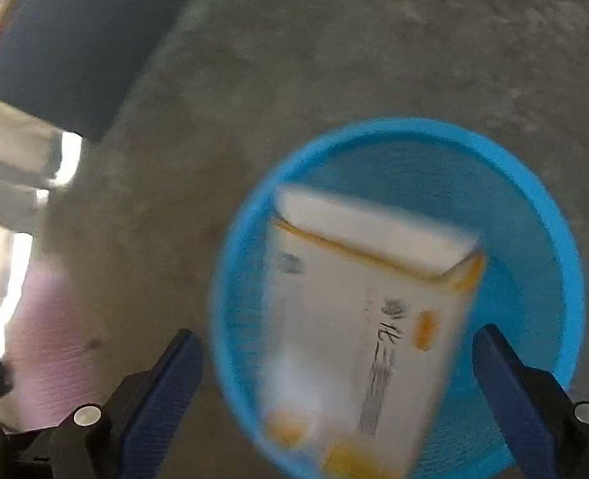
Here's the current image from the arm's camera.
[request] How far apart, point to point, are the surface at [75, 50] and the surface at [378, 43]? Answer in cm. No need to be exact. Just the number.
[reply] 68
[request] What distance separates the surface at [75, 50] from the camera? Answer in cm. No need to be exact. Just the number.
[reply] 73
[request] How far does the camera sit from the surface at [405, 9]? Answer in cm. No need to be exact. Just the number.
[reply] 51
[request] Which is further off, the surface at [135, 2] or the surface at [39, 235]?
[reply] surface at [39, 235]
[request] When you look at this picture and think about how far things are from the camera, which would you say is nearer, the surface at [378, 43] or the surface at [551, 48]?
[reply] surface at [551, 48]
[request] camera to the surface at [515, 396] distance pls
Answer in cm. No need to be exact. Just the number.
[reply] 8
